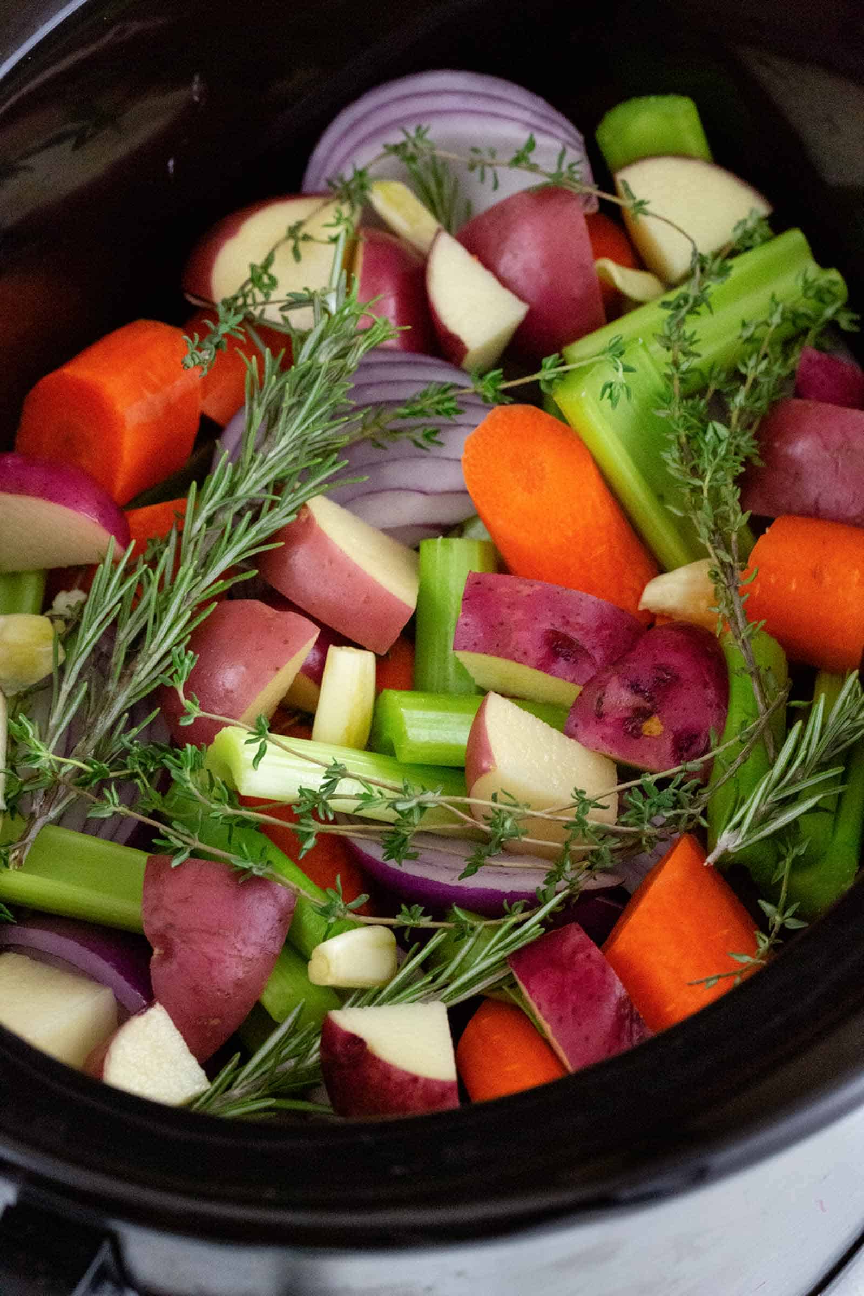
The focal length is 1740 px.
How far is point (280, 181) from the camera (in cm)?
55.0
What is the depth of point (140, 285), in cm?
53.1
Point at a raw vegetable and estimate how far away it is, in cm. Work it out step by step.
Pixel: (451, 133)
Endpoints: (319, 140), (580, 135)
Size in the image = √((580 − 319)² + (140 − 135)²) = 261 px
Physical size ≈ 7.9 cm
Distance = focal length × physical size / size in the image = 1740 × 7.9 / 261 = 52.7 cm
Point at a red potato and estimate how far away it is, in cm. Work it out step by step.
Pixel: (211, 944)
Endpoints: (209, 861), (211, 1053)
Size in the image = √((211 − 209)² + (1053 − 861)²) = 192 px
Physical size ≈ 4.6 cm
Distance = focal length × physical size / size in the image = 1740 × 4.6 / 192 = 41.7 cm
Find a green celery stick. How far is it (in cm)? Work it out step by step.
Pixel: (724, 310)
Endpoints: (556, 387), (836, 271)
Size in the image = √((836 − 556)² + (387 − 271)²) = 303 px
Physical size ≈ 8.8 cm
Distance = focal length × physical size / size in the image = 1740 × 8.8 / 303 = 50.5 cm
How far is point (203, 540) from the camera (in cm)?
45.5
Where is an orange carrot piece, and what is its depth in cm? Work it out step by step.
Pixel: (553, 508)
Endpoints: (481, 423), (647, 620)
Size in the image = √((647 − 481)² + (620 − 423)²) = 258 px
Physical size ≈ 7.0 cm
Distance = focal length × physical size / size in the image = 1740 × 7.0 / 258 = 47.2 cm
